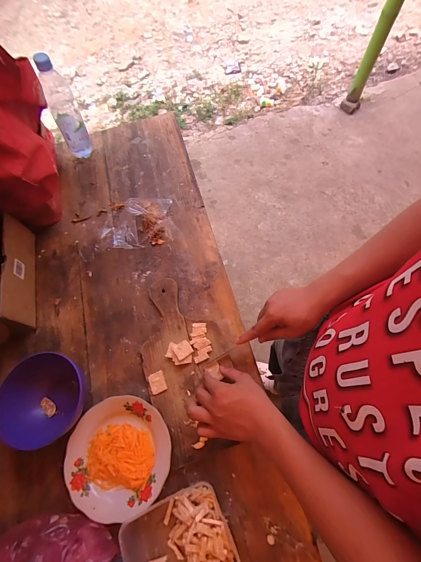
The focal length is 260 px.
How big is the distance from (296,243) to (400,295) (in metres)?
1.293

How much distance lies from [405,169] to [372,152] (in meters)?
0.225

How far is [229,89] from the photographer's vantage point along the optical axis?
1966 millimetres

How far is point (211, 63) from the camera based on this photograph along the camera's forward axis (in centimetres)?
206.8

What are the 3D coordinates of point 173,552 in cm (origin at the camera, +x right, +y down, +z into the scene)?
(-5.9, 43.3, 41.2)

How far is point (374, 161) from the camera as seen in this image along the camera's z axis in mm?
1628

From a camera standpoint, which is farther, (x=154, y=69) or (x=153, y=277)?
(x=154, y=69)

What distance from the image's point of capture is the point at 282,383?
52.2cm

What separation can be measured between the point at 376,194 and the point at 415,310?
1.624 meters

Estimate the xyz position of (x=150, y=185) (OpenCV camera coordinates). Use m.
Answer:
(-0.159, -0.256, 0.691)

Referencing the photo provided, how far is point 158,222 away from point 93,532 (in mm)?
582

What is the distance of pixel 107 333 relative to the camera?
552 millimetres

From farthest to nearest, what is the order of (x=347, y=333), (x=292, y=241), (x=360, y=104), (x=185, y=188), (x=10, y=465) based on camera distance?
(x=360, y=104)
(x=292, y=241)
(x=185, y=188)
(x=10, y=465)
(x=347, y=333)

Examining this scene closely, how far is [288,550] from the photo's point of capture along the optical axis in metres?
0.410

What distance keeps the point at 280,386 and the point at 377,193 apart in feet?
4.876

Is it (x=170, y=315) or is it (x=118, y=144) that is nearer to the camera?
(x=170, y=315)

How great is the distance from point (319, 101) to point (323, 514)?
2262 millimetres

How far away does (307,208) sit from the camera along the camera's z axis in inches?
61.74

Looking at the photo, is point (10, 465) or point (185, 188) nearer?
point (10, 465)

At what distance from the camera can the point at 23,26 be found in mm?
1851

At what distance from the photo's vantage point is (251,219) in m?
1.549

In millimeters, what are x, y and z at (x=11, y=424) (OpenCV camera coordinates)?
(-334, 241, 435)

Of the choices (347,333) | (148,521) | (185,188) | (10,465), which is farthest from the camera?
(185,188)
